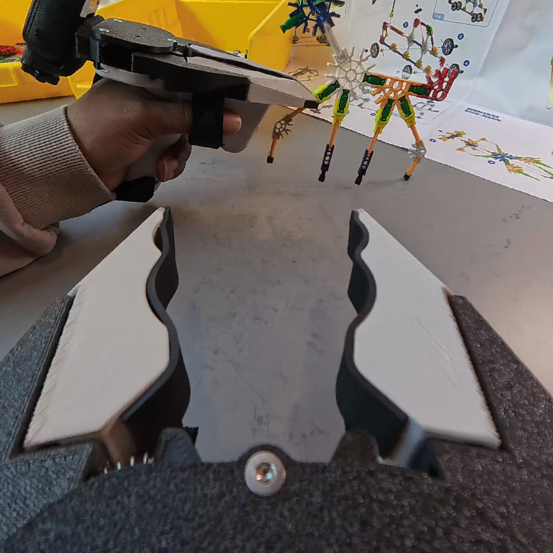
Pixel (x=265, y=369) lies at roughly 20.7 cm from the camera.
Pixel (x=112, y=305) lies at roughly 8.7 cm from the camera.
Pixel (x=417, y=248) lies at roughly 27.1 cm from the camera.
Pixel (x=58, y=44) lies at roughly 19.7 cm from the camera.
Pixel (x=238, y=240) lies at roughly 27.7 cm from the camera.
